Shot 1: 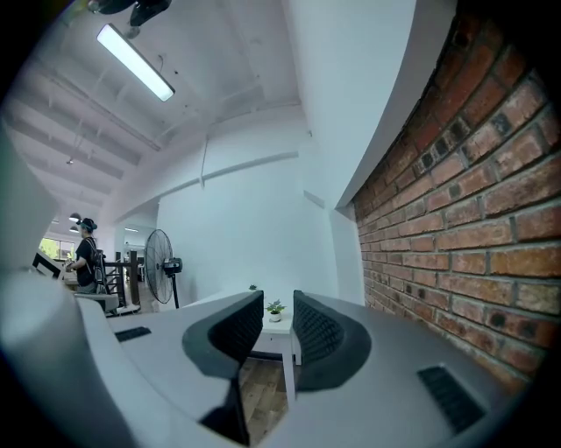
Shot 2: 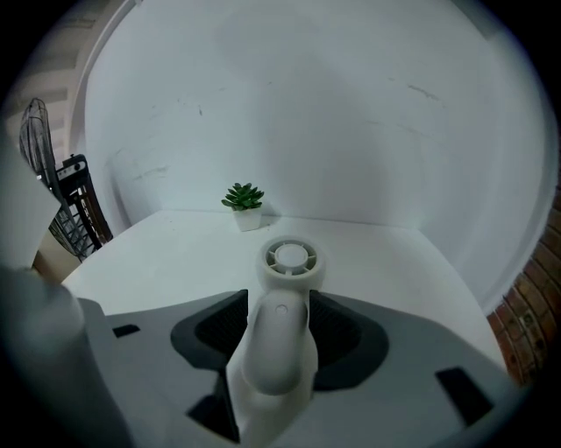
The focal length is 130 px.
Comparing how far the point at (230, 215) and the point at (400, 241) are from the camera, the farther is the point at (230, 215).
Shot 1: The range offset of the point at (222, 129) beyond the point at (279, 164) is 24cm.
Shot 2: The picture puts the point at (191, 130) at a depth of 23cm.
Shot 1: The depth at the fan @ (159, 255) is 104cm.
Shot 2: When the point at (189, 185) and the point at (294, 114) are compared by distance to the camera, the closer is the point at (294, 114).
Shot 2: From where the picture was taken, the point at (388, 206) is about 23cm away.
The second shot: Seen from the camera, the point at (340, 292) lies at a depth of 13cm.
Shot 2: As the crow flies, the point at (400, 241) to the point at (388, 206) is 8cm.
